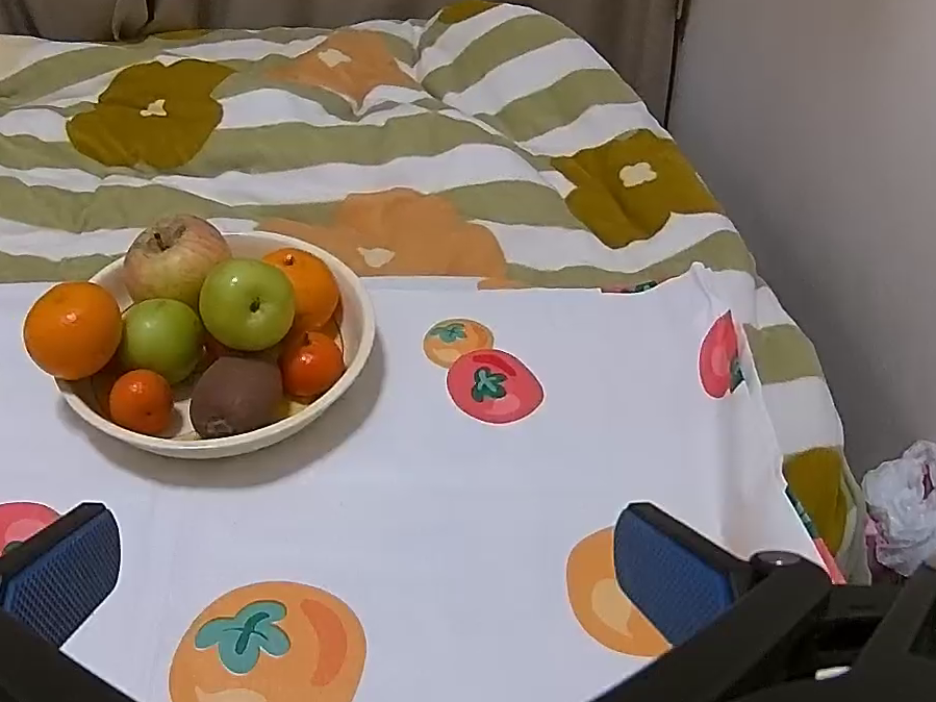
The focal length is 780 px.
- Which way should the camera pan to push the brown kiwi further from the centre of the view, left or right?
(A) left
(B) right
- B
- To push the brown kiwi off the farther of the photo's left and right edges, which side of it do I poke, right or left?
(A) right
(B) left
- B
